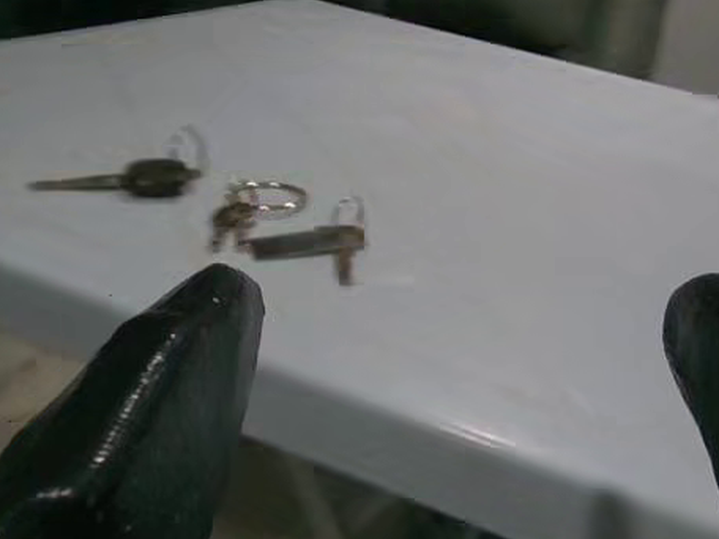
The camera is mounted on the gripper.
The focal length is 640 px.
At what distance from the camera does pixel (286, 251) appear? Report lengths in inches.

approx. 12.9 in

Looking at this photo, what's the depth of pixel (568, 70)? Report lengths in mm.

approx. 832 mm

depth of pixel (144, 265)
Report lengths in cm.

approx. 30.5 cm

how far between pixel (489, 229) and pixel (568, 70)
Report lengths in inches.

approx. 21.6 in

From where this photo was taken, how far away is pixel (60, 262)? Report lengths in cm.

approx. 30.2 cm

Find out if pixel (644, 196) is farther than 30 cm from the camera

yes

